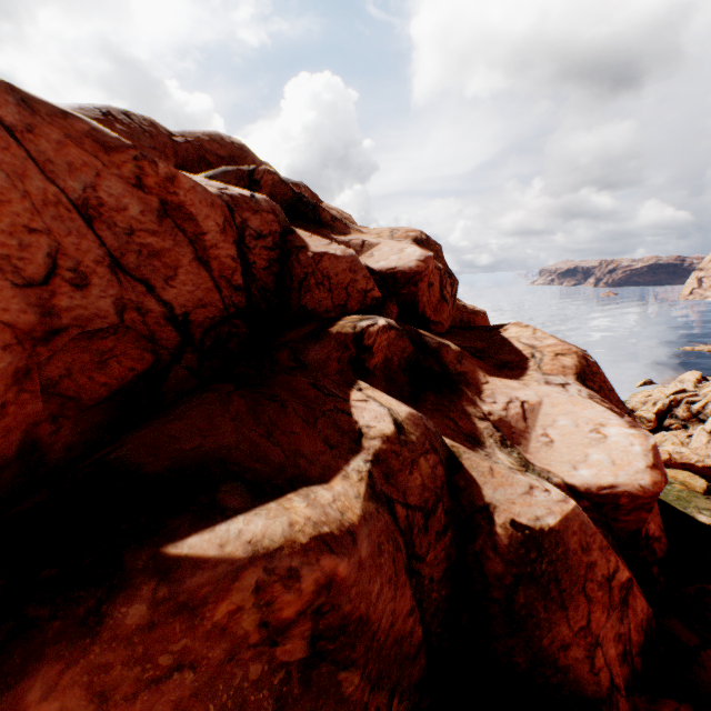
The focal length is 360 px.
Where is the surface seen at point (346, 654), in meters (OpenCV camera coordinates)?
(-0.19, 5.95, 7.07)

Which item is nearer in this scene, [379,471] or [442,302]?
[379,471]

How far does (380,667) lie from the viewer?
8.05 metres

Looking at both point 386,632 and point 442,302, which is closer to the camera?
point 386,632

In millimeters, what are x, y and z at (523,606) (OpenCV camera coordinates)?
(5019, 7471, 10602)

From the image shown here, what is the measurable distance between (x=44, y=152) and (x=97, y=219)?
7.31 feet

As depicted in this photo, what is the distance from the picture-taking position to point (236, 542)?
242 inches

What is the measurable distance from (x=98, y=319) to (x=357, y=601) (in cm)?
1155

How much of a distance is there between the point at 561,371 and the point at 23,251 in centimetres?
2358

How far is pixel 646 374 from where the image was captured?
59875 millimetres

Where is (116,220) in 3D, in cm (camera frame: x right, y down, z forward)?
(-882, -497, 1309)

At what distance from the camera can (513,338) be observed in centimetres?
2378

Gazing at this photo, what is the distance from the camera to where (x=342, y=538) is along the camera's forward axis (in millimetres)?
7332

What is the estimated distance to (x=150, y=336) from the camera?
13773mm

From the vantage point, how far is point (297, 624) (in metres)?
6.46

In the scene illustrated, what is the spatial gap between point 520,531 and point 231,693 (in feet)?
29.3

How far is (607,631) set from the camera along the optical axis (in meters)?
11.5

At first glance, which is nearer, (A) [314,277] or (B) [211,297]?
(B) [211,297]

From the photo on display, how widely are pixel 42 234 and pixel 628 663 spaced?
76.9 feet

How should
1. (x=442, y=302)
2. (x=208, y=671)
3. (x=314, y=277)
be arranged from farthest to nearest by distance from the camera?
(x=442, y=302), (x=314, y=277), (x=208, y=671)

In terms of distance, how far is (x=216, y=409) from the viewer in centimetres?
1094

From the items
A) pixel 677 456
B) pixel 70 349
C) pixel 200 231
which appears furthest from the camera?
pixel 677 456

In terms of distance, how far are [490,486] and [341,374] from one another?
6.97 m
